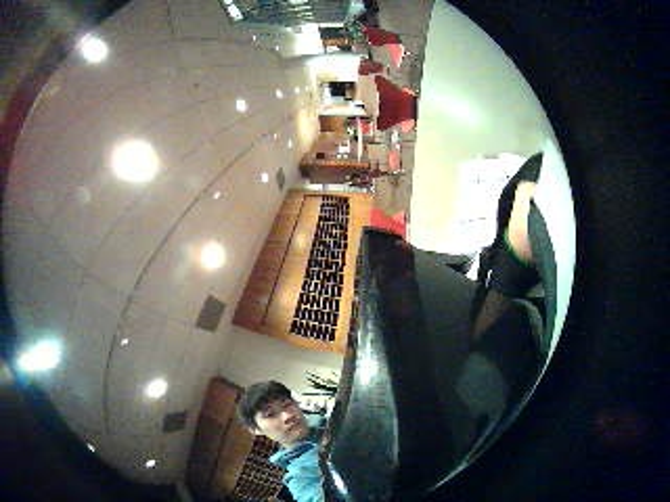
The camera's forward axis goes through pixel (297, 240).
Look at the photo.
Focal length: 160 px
**Question:** Depth to the spot at pixel (191,147), please. (Unit: meters) Return JSON.
**Answer:** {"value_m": 1.7}

**Question:** How far away from the viewer does the spot at pixel (281,126) sit? (Unit: meters) Return JSON.
**Answer:** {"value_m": 3.5}

**Question:** Camera-to-spot at pixel (166,323) range? (Unit: meters) Return JSON.
**Answer:** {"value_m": 1.6}

**Question:** Identify the one closer to the camera: the spot at pixel (264,178) or the spot at pixel (181,285). Return JSON.
**Answer:** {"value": "spot at pixel (181,285)"}

**Question:** For this image, determine the depth of the spot at pixel (220,216). (Unit: meters) Return JSON.
**Answer:** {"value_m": 2.4}

**Question:** What's the distance to the spot at pixel (210,174) from the camera position? (Unit: meters) Return JSON.
**Answer:** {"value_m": 2.1}

